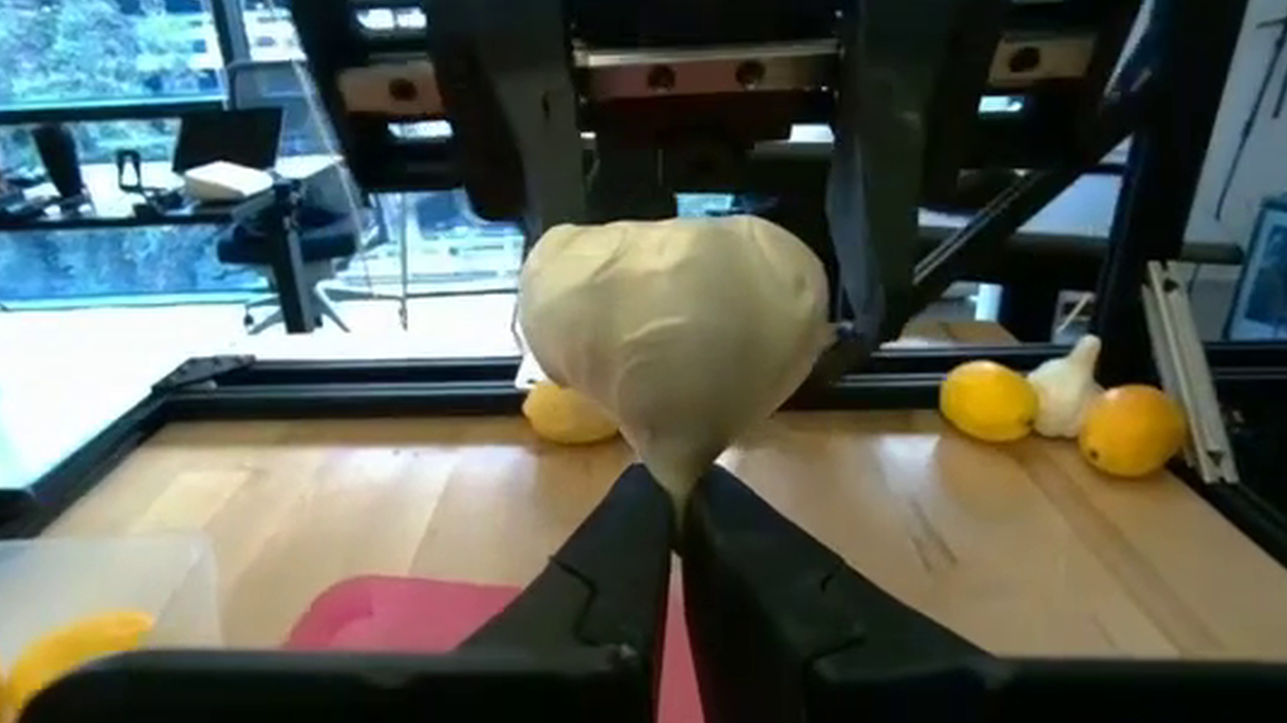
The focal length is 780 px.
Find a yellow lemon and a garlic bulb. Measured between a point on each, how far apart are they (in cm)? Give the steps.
Yellow lemon: pixel (569, 422), depth: about 52.9 cm
Garlic bulb: pixel (1064, 384), depth: about 52.6 cm
Gap across the image: about 33.6 cm
Depth gap = 52.9 - 52.6 = 0.3 cm
Straight-line distance = sqrt(gap across the image^2 + depth gap^2) = sqrt(33.6^2 + 0.3^2) = 33.6 cm
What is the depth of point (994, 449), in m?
0.523
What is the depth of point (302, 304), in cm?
214.5
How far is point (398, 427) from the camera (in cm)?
58.2
